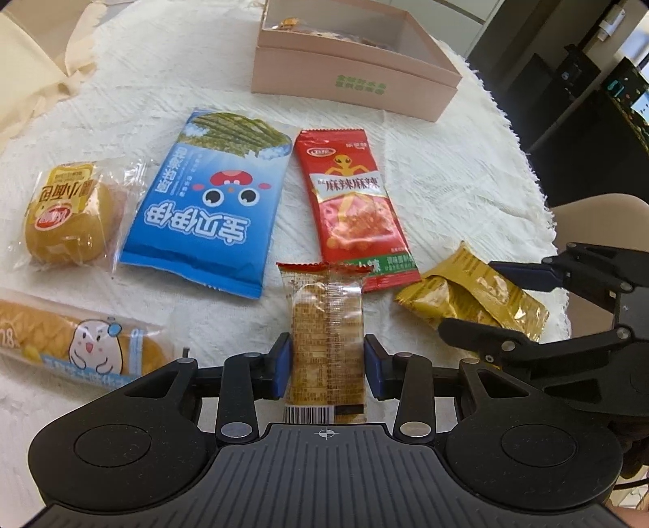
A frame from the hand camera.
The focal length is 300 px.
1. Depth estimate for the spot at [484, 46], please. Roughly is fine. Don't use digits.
Two hundred ten centimetres.
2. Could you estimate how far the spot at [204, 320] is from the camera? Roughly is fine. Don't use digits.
Sixteen centimetres.
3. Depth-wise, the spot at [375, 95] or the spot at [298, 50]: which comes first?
The spot at [298, 50].
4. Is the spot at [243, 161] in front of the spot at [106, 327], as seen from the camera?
No.
